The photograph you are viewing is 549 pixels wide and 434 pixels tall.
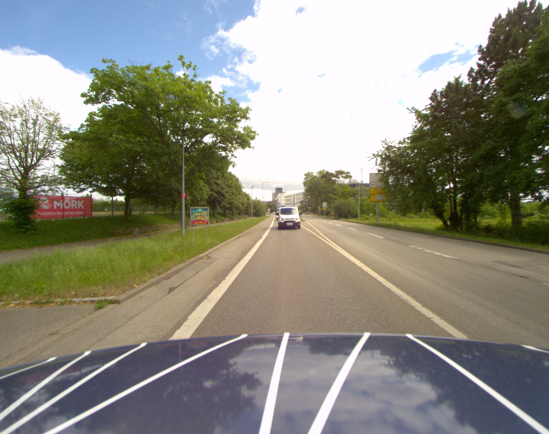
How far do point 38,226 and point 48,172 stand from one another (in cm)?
431

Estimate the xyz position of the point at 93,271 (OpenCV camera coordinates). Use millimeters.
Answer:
(-4506, 1359, 6259)

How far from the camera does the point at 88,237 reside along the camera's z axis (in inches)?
654

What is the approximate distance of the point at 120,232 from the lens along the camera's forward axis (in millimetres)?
19197

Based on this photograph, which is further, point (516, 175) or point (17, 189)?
point (17, 189)

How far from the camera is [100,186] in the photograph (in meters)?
22.2

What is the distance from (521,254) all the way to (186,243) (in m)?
13.5

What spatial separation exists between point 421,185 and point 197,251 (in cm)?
2050

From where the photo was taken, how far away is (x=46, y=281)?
5392 millimetres

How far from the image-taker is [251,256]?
9.20 metres

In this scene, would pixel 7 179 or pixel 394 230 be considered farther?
pixel 394 230

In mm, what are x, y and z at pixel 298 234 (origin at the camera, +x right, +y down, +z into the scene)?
(1783, 1219, 16787)

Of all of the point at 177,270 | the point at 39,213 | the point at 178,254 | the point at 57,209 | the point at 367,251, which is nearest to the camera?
the point at 177,270

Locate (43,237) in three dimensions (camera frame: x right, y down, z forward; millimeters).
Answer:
(-12967, 1157, 14244)

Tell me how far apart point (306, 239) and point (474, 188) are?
49.1 ft

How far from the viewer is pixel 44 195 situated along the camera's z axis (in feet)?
46.6

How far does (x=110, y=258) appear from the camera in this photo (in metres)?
6.85

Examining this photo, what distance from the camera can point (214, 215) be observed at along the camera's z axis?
48.4 meters

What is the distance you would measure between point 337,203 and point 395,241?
3381cm

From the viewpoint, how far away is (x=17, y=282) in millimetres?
5426

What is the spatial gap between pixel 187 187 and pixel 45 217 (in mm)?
9020

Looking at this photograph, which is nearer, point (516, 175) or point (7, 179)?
point (516, 175)

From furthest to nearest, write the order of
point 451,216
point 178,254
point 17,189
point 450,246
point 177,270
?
point 451,216 > point 17,189 > point 450,246 > point 178,254 > point 177,270
